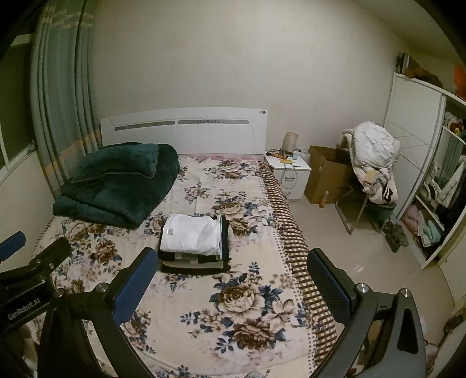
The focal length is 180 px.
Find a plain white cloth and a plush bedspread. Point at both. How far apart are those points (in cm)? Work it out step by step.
Plain white cloth: at (186, 234), depth: about 70.1 cm
Plush bedspread: at (186, 328), depth: about 54.5 cm
Offset across the image: about 36.0 cm
Depth offset = 70.1 - 54.5 = 15.6 cm
Straight-line distance = sqrt(offset across the image^2 + depth offset^2) = sqrt(36.0^2 + 15.6^2) = 39.2 cm
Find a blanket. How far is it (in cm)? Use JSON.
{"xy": [122, 198], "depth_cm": 89.9}
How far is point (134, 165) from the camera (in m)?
1.101
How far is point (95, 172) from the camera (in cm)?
100.4
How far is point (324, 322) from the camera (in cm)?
55.4
